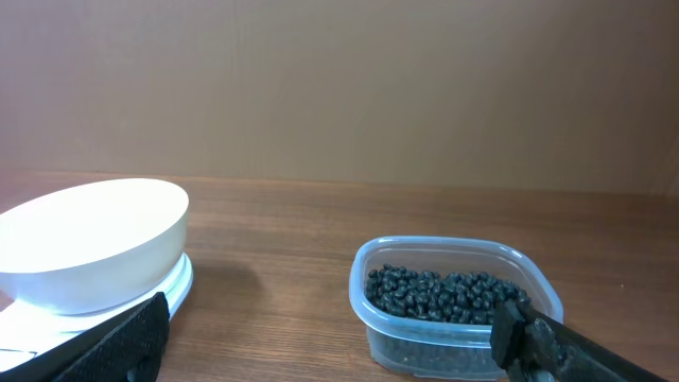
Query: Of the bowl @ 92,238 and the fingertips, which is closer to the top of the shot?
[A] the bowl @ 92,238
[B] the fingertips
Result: [A]
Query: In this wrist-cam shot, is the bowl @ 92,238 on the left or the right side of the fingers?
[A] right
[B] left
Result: [B]
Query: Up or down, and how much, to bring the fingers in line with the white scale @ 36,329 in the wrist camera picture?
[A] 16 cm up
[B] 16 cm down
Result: [B]
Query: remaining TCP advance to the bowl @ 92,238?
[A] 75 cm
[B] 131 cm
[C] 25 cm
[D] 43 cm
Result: [C]
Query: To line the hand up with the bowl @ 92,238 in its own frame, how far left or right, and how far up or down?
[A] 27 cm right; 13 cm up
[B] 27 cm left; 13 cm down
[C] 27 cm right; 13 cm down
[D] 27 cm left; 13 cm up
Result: [B]
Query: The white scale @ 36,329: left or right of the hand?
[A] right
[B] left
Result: [B]
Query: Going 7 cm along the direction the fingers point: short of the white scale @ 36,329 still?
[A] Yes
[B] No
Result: [A]
